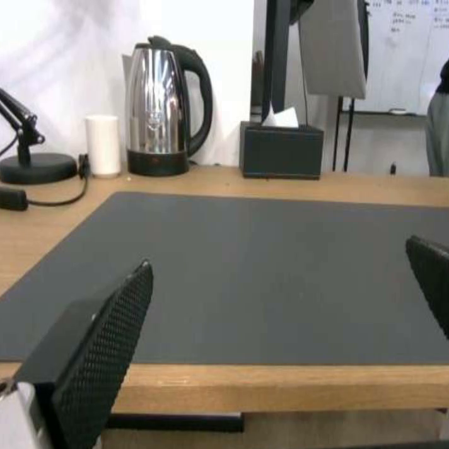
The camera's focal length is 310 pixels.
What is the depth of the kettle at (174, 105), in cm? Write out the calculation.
Real span ≈ 19.9 cm
Edges: (126, 105), (212, 105)
Apparent span = 212 − 126 = 86 px
Distance from the camera = focal length × real span / apparent span = 310 × 19.9 / 86 = 71.7 cm
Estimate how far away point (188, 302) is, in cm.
30.5
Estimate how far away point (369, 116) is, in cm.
276.2
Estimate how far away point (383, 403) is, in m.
0.225
